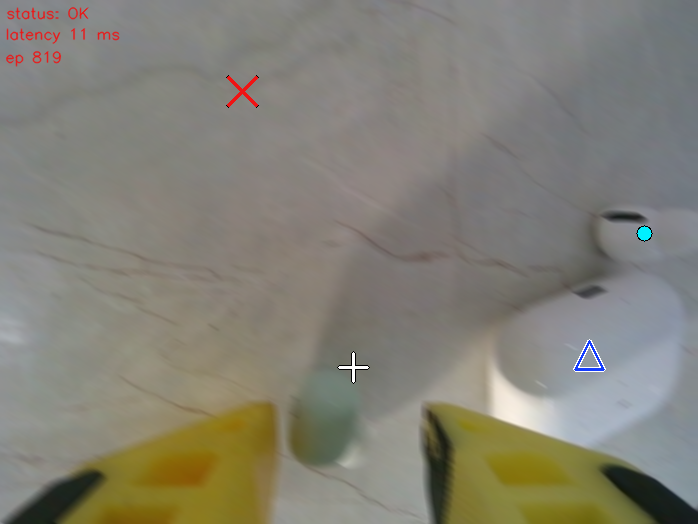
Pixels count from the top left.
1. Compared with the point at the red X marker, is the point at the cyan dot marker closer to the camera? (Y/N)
N
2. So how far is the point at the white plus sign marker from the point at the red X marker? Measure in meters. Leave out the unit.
0.065
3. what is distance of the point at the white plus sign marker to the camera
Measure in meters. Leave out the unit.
0.103
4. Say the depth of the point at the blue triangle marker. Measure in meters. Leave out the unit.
0.104
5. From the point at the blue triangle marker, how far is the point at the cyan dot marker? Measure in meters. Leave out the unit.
0.035
